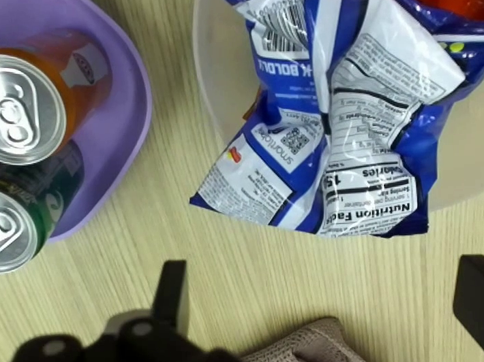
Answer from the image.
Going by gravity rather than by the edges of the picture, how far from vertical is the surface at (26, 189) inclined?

4°

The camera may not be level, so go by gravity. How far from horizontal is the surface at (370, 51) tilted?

23°

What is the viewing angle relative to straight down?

22°

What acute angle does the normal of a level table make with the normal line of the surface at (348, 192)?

14°

